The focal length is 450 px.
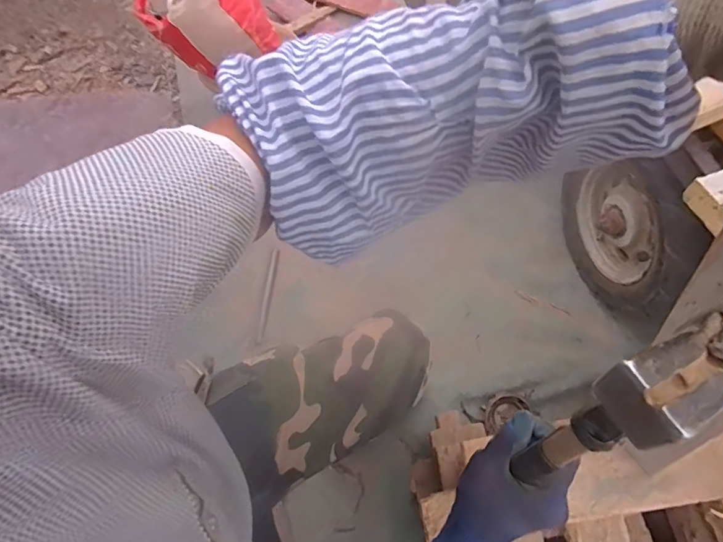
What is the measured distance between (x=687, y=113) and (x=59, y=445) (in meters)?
0.289

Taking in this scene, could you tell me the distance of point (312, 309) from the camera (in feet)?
3.772

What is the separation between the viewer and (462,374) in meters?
1.019

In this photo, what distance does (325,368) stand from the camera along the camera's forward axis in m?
0.549

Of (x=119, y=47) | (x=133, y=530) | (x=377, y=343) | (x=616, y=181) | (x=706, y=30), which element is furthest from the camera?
(x=119, y=47)

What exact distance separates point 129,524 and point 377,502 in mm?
807

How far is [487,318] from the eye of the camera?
3.433 feet

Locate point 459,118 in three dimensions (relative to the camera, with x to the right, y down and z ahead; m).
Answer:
(0.048, -0.075, 0.219)

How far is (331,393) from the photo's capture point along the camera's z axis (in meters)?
0.538

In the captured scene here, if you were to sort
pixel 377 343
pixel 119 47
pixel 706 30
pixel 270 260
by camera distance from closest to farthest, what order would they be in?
1. pixel 706 30
2. pixel 377 343
3. pixel 270 260
4. pixel 119 47

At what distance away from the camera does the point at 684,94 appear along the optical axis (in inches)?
6.59

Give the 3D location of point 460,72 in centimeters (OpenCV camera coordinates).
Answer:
(4.5, -9.0, 20.3)

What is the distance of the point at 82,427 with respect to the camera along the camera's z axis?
204 mm

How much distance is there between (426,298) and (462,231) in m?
0.188

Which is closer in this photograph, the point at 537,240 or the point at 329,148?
the point at 329,148

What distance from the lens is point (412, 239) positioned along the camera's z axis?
3.730ft

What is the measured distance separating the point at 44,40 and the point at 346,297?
139.4 cm

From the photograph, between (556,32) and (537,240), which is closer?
(556,32)

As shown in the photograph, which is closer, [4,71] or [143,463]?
[143,463]

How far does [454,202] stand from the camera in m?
1.114

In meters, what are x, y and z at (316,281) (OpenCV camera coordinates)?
(-0.111, 0.025, 1.154)

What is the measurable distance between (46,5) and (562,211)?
1.881m

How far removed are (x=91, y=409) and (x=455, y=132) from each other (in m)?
0.214
